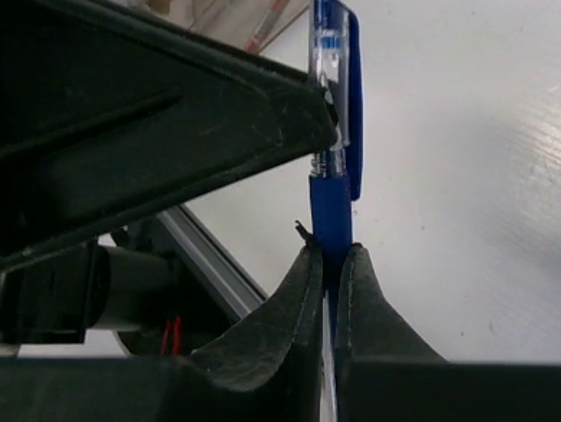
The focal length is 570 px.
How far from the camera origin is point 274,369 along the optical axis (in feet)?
0.243

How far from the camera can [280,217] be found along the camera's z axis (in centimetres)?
39.0

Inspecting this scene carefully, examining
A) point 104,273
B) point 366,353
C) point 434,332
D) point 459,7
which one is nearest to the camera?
point 366,353

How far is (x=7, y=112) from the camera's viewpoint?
0.438 ft

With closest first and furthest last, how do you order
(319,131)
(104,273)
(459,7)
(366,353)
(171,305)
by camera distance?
(366,353)
(319,131)
(459,7)
(104,273)
(171,305)

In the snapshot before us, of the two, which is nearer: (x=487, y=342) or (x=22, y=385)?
(x=22, y=385)

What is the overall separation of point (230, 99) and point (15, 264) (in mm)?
58

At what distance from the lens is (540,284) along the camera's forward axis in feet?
0.780

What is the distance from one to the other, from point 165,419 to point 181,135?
102 mm

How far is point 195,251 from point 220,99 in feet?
1.082

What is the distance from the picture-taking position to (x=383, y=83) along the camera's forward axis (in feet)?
1.103

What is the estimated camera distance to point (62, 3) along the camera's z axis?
0.124 m

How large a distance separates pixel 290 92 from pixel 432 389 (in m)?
0.103

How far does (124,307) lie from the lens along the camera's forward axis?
0.423 m

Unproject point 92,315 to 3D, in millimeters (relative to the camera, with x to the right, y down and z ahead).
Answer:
(-127, 71, 409)

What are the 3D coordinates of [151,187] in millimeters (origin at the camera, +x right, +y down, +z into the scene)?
(-29, -6, 134)

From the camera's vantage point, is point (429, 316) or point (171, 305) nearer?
point (429, 316)

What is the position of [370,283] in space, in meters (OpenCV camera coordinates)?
(0.019, 0.015, 0.115)

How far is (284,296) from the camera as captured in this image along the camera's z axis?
10.8 centimetres

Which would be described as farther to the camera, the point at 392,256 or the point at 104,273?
the point at 104,273

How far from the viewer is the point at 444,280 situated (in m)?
0.278

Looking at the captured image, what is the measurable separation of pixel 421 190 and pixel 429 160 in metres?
0.017

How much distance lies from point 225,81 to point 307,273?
1.84 inches
